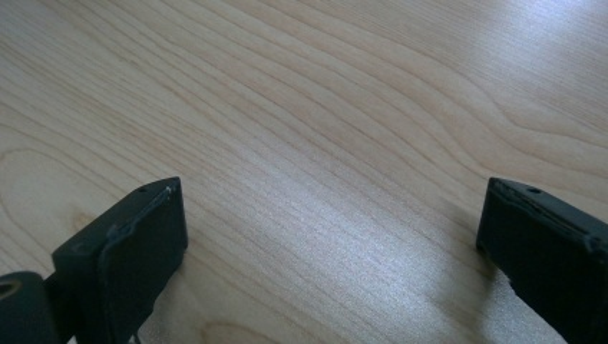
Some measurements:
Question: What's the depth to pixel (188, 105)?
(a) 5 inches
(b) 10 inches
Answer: (a) 5 inches

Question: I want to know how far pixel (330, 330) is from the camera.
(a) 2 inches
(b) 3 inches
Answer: (b) 3 inches

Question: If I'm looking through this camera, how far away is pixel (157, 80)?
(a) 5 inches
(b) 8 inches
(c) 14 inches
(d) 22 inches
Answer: (a) 5 inches

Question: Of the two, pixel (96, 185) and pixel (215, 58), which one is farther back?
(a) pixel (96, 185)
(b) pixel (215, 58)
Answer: (b) pixel (215, 58)

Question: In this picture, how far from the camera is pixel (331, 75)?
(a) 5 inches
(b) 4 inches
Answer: (a) 5 inches

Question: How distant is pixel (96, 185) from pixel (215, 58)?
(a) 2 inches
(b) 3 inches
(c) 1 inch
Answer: (b) 3 inches

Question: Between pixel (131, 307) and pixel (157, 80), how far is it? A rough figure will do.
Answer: 4 inches.

